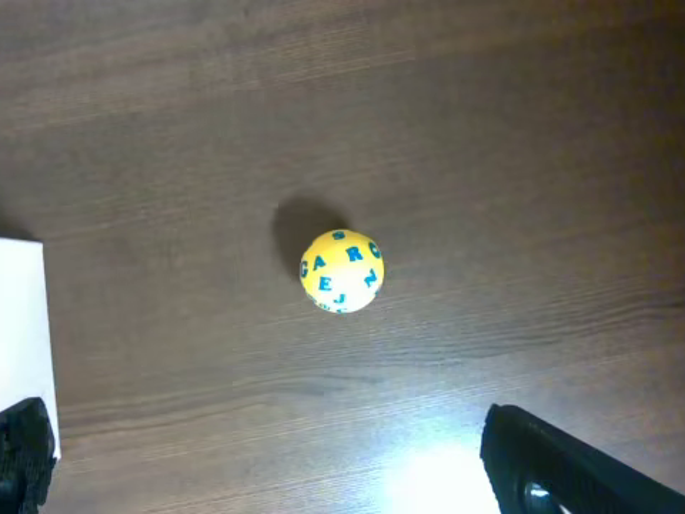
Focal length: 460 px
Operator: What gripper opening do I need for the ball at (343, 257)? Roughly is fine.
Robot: 6 centimetres
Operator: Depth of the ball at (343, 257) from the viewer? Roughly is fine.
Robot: 35 centimetres
